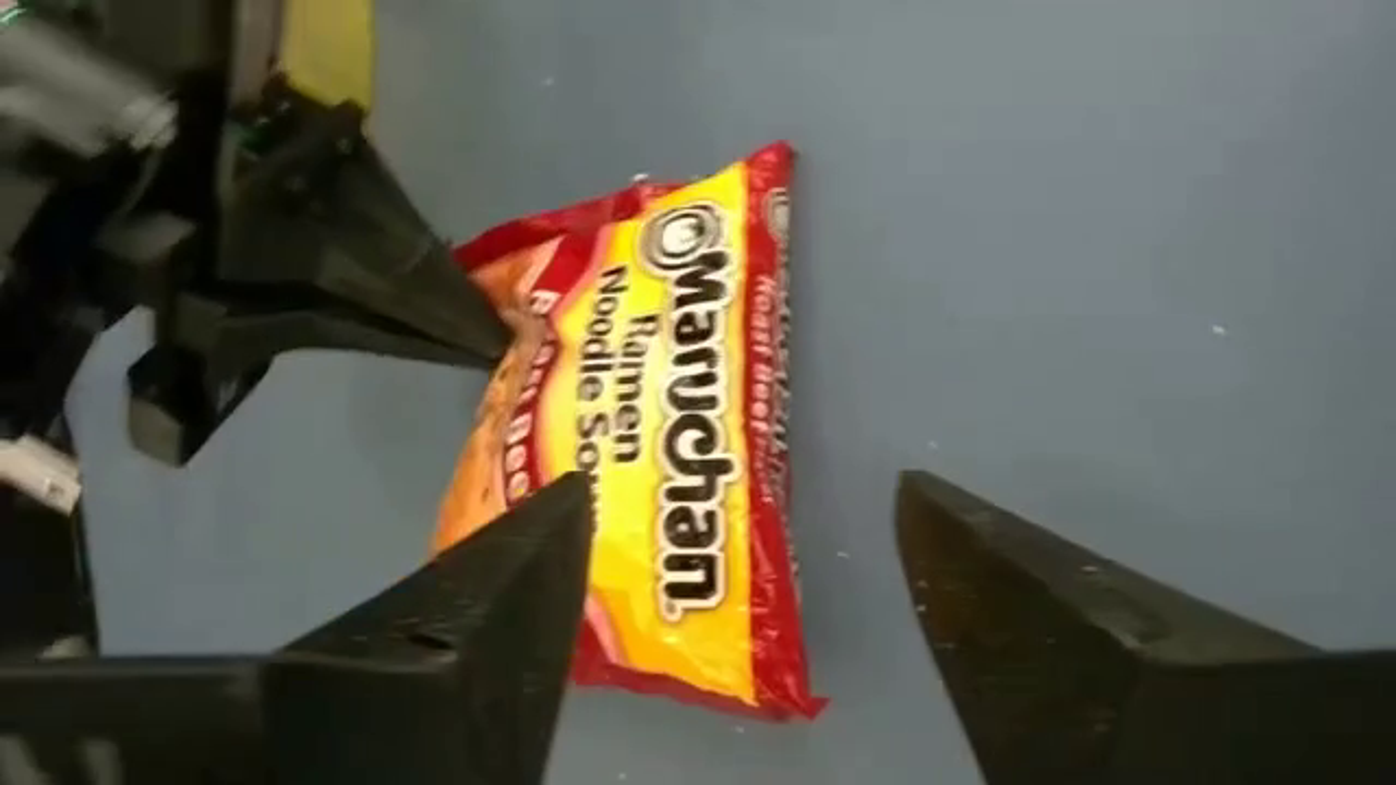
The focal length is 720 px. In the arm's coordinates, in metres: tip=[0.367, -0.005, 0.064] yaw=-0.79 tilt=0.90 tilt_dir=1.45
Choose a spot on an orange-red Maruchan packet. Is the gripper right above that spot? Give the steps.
Orange-red Maruchan packet: at (633, 280)
Spot straight below the gripper: (919, 549)
Error right in the picture ≈ -0.054 m
Error up in the picture ≈ 0.068 m
Picture right, in the arm's axes = (cos(yaw), sin(yaw)) = (cos(-0.79), sin(-0.79)) = (0.704, -0.710)
Picture up, in the arm's axes = (-sin(yaw), cos(yaw)) = (0.710, 0.704)
Move = error right × picture right + error up × picture up = -0.054 × (0.704, -0.710) + 0.068 × (0.710, 0.704) = (0.010, 0.086) m
Target = tip + move = (0.367, -0.005) + (0.010, 0.086) = (0.377, 0.081) m
Length of the move = √(0.010² + 0.086²) = 0.087 m
Lined up (within 0.02 m)? 0.087 ≥ 0.02, so no
